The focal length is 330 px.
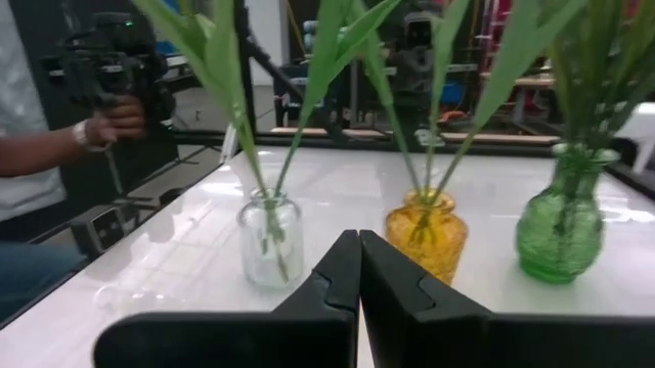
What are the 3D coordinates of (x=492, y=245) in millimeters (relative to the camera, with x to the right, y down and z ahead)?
(196, 72, 394)

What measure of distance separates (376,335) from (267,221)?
0.23 m

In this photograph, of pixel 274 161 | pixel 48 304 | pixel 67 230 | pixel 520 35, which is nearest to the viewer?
pixel 520 35

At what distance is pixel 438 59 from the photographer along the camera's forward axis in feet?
0.96

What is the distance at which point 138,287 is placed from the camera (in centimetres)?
32.7

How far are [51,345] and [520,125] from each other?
2610 mm

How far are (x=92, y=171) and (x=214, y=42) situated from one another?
8.330 feet

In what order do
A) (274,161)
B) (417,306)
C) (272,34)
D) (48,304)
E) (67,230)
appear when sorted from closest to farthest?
(417,306), (48,304), (274,161), (67,230), (272,34)

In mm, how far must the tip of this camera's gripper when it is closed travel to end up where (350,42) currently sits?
173

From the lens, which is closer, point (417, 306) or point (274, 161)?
point (417, 306)

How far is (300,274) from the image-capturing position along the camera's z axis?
344 mm

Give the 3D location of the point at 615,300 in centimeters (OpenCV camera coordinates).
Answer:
(27.1, 10.8, 31.0)

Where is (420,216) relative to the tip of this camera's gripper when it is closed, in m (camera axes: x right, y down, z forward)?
(0.067, 0.007, 0.175)

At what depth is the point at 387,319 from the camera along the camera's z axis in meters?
0.07

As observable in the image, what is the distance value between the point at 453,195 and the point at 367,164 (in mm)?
188

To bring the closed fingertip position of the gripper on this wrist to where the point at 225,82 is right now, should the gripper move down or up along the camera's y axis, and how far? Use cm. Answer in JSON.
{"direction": "up", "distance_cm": 8.7}

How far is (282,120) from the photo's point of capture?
9.577 feet

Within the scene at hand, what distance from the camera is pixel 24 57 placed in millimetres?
1742

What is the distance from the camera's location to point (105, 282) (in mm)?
334

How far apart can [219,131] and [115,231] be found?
0.48 meters

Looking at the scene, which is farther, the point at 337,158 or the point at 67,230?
the point at 67,230

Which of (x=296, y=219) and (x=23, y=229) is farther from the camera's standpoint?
(x=23, y=229)

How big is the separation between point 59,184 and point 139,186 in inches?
26.32

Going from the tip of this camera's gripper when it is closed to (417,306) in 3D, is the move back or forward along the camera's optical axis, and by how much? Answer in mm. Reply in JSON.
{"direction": "back", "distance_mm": 49}

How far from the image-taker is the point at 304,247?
397 millimetres

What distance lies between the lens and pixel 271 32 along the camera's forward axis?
4.64 m

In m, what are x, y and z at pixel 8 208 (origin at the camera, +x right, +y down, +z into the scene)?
(-1.692, 0.117, 1.735)
